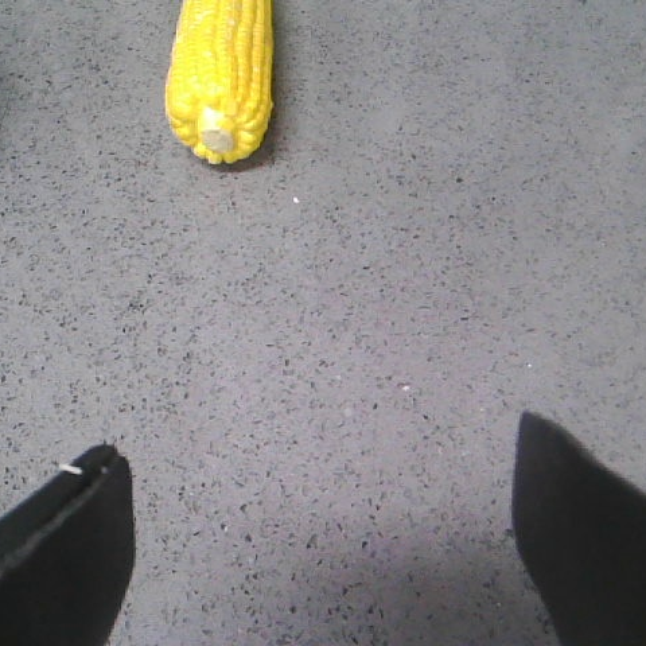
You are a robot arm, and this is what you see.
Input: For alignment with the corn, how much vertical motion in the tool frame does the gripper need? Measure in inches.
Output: Shift 2.4 inches up to line up.
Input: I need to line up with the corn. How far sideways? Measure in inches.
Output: For the corn: 1.9 inches to the left.
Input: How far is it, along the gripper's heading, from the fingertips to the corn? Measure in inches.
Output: I'd say 8.8 inches.
